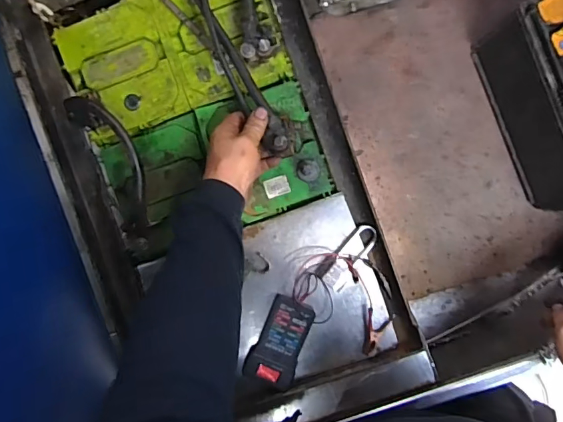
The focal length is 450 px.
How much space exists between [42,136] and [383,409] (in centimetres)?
58.6

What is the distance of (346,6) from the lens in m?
0.78

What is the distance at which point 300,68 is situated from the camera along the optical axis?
60.7 cm

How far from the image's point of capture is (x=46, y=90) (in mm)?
624

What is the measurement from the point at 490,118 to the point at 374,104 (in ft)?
0.62

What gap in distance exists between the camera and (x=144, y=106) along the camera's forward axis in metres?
0.62

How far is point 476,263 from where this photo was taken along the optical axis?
77.1cm

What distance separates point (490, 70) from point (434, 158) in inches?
6.26

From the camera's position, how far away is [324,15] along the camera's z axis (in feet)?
2.54

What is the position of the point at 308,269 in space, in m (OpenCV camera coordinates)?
(0.037, 0.080, 0.600)

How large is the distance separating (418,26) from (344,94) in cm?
15.9

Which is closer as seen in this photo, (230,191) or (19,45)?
(230,191)

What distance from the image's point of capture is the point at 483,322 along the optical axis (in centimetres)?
77.7

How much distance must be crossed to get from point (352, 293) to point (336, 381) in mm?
127

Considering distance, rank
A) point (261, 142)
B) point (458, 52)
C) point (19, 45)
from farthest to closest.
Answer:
1. point (458, 52)
2. point (19, 45)
3. point (261, 142)

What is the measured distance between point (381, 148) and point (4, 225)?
1.870 feet

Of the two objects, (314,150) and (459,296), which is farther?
(459,296)

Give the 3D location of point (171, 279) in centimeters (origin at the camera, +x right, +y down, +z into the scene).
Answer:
(-10.6, 6.7, 43.5)

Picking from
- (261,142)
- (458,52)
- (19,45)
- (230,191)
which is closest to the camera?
(230,191)

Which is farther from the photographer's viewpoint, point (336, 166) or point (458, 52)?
point (458, 52)

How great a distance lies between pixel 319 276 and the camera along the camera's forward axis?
0.59 m

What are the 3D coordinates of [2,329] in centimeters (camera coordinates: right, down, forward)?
(-29.3, 12.5, 47.2)

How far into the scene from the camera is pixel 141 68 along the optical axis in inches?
24.15
